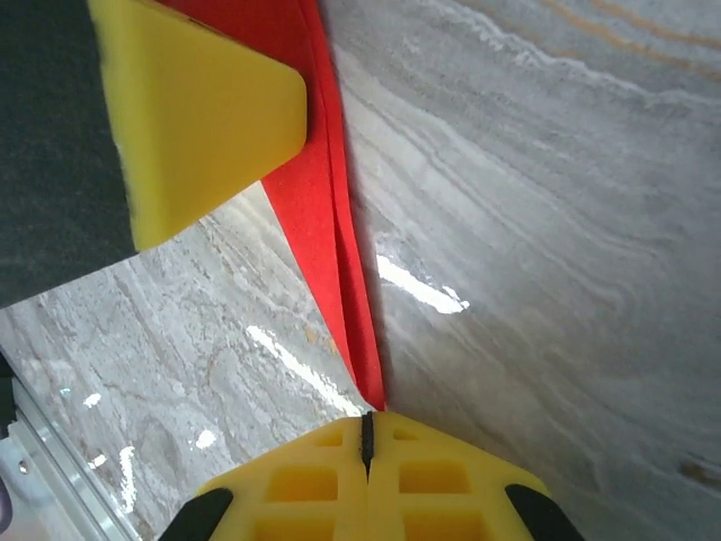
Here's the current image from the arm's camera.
est. distance the spot at (532,479) to the spot at (495,371) (inches): 0.7
the spot at (442,214) depth from viewpoint (inches): 3.0
depth at the spot at (401,335) (inches): 3.5
the spot at (495,371) distance from lens (inches): 3.1
dist the spot at (213,169) to the spot at (442,214) (inches): 1.5
sensor-to-spot at (213,169) distance (inches): 2.8
depth to the spot at (532,479) (inches): 2.5
